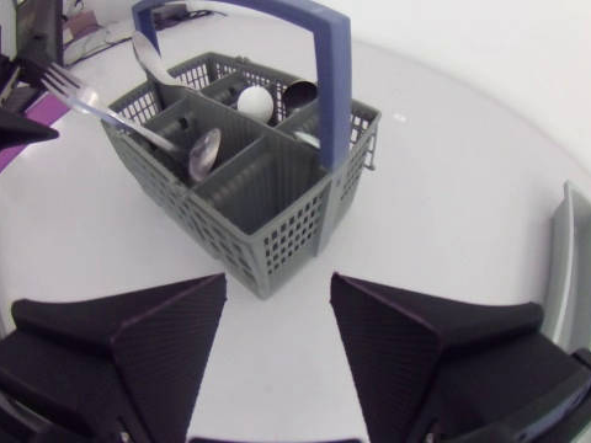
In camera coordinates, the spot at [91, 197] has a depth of 30 cm.
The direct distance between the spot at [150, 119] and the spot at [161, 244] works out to 13 cm.
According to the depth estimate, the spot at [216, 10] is 75 cm from the camera.
